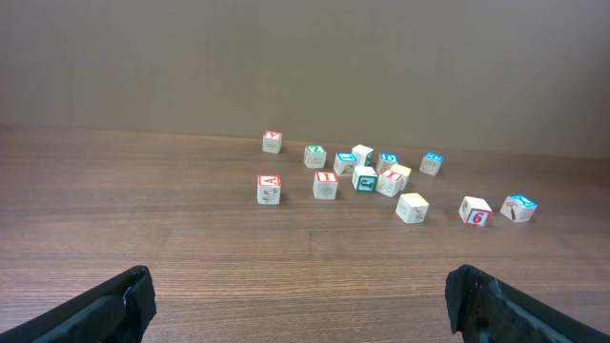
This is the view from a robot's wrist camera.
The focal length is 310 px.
From the image, the width of the cube located at (412, 208) is estimated at four centimetres.
The scene depth at the cube located at (412, 208) is forty-two centimetres.
